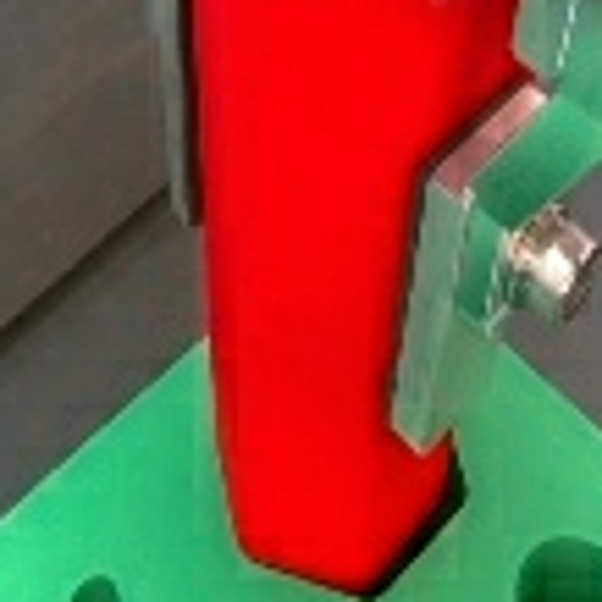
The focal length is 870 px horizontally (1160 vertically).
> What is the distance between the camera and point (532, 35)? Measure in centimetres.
10.1 centimetres
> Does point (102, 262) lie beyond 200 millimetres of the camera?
yep
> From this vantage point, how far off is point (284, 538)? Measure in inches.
6.4 inches
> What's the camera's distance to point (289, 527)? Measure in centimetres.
16.1 centimetres
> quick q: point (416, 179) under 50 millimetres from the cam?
nope
